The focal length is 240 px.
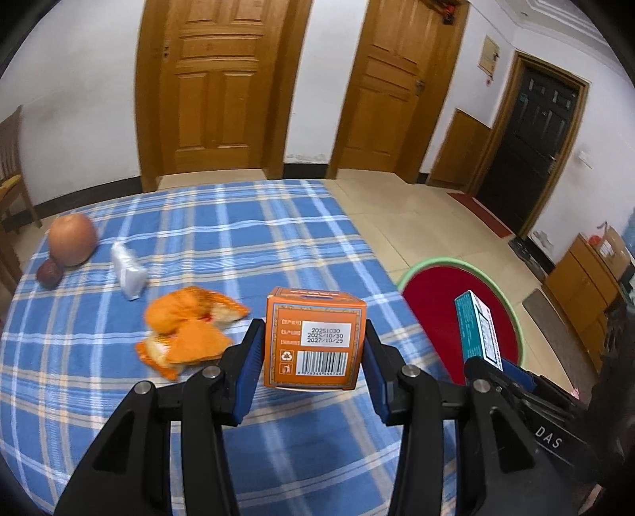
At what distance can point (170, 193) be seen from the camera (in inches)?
13.43

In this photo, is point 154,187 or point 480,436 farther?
point 154,187

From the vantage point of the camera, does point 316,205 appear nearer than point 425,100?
Yes

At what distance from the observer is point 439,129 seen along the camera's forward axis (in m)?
1.763

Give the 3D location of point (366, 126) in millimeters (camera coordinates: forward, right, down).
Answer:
(1776, 432, -1134)

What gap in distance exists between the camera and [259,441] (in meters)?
0.140

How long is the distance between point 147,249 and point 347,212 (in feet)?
4.385

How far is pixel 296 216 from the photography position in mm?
346

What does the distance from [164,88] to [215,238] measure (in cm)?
155.0

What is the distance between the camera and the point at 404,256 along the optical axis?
4.165 ft

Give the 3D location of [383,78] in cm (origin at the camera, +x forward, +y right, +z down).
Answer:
(147.4, 54.7, -146.2)

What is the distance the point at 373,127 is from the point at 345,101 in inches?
20.52

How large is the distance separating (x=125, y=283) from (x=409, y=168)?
2.358 meters

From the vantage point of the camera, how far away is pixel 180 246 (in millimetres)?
264

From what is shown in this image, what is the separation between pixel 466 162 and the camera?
214.3cm

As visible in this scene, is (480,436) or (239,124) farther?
(239,124)

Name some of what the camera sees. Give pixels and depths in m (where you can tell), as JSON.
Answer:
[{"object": "silver packet", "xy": [129, 270], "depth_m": 0.188}, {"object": "bin", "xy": [441, 302]}, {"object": "blue plaid table", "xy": [238, 246], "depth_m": 0.282}, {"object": "apple", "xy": [72, 239]}, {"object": "orange wrapper", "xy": [187, 330], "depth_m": 0.158}, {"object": "small orange box", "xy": [314, 337], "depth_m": 0.098}]

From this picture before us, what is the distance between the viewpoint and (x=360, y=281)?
10.90 inches
